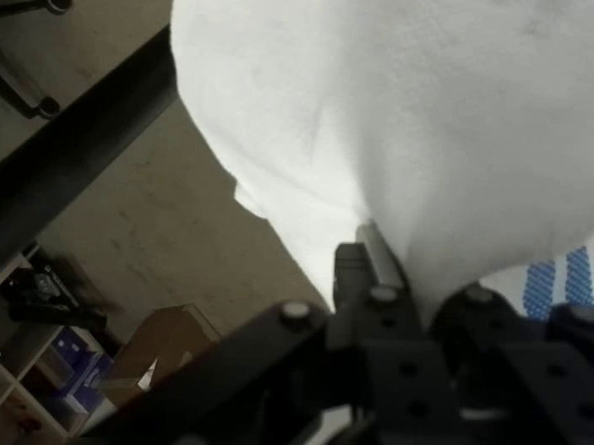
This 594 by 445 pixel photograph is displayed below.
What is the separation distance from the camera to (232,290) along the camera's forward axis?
2266mm

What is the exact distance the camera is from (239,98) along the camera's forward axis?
0.558ft

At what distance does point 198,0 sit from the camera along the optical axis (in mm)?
165

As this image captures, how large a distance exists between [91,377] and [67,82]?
1418 mm

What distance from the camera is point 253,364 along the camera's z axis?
0.11 metres

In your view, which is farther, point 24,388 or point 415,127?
point 24,388

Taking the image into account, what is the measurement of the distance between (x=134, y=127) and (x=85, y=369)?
2708mm

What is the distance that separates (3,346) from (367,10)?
9.499ft

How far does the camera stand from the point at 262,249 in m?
2.03

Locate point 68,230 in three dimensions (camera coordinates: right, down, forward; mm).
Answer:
(-904, 33, 2430)

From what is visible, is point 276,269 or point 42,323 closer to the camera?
point 276,269

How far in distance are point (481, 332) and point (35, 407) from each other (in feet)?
9.29

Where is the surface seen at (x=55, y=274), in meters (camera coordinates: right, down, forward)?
(-1.045, 0.222, 2.656)

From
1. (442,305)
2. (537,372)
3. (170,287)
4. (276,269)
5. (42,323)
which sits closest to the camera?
(537,372)

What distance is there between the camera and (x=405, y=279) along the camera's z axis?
14.4 centimetres

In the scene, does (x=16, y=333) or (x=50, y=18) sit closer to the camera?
(x=50, y=18)

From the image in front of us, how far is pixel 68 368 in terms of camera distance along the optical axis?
106.47 inches

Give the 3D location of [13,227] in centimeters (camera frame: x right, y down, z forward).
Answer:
(-10.0, 0.2, 21.7)

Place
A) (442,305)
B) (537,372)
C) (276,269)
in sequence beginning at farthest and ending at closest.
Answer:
(276,269)
(442,305)
(537,372)

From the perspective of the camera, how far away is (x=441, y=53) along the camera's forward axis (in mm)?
147

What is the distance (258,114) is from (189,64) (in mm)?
25

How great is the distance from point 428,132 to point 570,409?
0.07 meters

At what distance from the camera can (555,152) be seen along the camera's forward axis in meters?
0.14
